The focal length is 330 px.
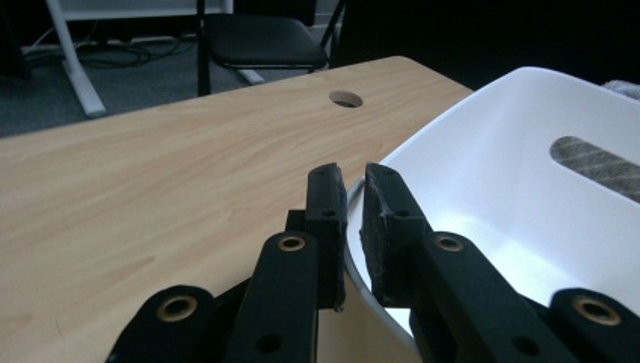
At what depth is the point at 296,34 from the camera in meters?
1.147

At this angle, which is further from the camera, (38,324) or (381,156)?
(381,156)

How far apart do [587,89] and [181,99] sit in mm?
1544

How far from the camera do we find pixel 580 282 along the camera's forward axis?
25.4cm

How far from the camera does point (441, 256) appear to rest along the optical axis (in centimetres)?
6.8

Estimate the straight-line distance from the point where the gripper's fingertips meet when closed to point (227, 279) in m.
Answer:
0.156

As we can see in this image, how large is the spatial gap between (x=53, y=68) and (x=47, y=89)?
207 millimetres

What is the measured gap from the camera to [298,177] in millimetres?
329

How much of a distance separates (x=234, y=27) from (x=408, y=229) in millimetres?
1177

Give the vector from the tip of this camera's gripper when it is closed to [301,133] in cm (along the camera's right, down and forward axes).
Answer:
(-3.2, -6.4, 27.6)

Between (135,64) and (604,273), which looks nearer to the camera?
(604,273)

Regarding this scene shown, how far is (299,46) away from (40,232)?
0.965 meters

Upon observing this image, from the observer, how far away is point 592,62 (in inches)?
27.91

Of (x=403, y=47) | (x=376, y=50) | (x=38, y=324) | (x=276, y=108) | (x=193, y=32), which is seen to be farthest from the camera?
(x=193, y=32)

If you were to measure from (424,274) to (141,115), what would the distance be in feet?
1.247

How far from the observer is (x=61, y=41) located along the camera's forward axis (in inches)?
53.47

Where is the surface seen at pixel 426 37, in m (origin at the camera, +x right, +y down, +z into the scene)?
(0.355, -0.483, 1.088)

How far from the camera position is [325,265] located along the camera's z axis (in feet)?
0.263

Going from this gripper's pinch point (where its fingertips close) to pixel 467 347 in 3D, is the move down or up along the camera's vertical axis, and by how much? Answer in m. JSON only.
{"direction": "down", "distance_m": 0.019}

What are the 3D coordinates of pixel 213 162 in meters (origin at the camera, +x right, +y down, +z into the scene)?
(-0.106, -0.019, 0.325)

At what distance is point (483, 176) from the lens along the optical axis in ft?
0.903

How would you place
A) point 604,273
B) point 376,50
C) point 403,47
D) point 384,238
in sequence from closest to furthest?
1. point 384,238
2. point 604,273
3. point 403,47
4. point 376,50

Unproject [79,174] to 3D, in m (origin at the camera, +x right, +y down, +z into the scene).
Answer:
(-0.211, -0.006, 0.285)

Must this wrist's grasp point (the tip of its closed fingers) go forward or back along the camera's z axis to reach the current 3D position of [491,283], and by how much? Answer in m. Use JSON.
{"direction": "back", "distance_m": 0.054}

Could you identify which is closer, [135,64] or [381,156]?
[381,156]

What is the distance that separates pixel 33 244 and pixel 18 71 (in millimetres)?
1365

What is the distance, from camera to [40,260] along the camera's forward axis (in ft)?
0.728
